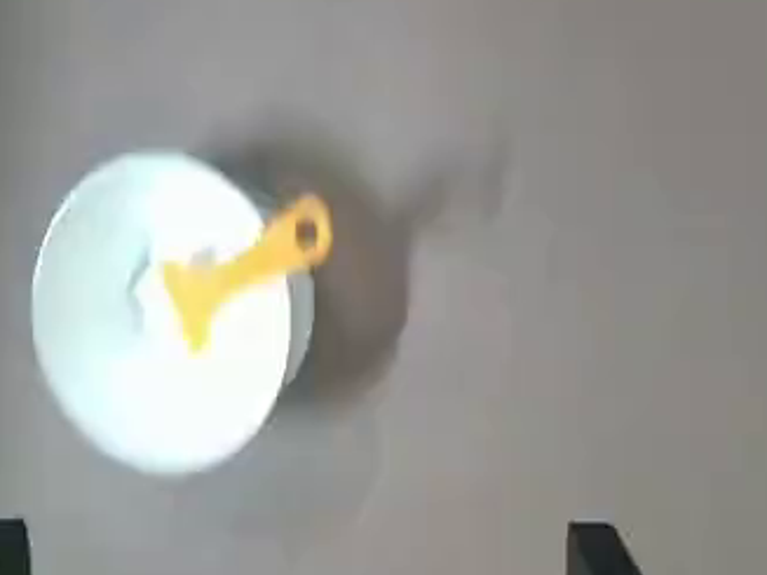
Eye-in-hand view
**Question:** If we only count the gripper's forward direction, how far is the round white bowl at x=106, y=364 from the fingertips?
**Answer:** 223 mm

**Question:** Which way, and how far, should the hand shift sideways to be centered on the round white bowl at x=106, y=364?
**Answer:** 97 mm to the left

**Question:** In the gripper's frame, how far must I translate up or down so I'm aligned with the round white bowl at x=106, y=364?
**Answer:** 35 mm down

